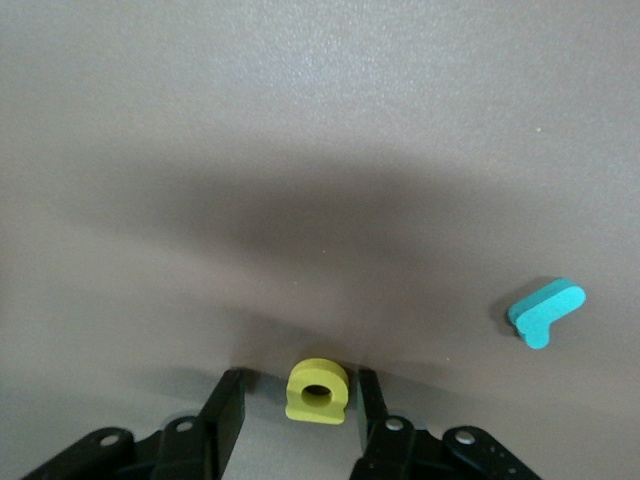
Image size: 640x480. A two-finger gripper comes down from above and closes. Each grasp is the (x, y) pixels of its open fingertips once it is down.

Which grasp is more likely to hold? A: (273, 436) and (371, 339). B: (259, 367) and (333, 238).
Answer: A

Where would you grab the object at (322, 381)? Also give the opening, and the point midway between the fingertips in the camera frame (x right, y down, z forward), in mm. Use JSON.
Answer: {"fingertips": [[259, 381], [375, 391]], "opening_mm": 46, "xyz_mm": [-2, 56, 153]}

